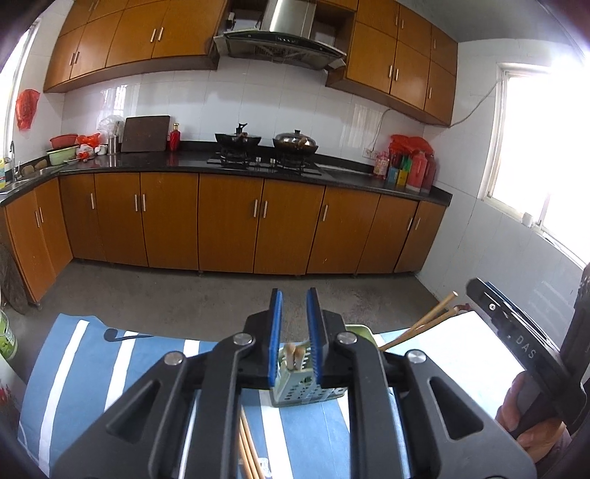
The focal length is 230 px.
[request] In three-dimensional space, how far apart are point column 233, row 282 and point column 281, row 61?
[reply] About 1.73 metres.
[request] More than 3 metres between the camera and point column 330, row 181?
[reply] No.
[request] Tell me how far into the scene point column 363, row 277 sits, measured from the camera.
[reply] About 1.87 metres.
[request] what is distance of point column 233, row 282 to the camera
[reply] About 1.53 metres.
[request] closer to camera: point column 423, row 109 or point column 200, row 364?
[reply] Point column 200, row 364.
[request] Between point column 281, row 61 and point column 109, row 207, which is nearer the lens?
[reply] Point column 109, row 207.
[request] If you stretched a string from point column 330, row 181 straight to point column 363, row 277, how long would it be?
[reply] About 0.93 metres.
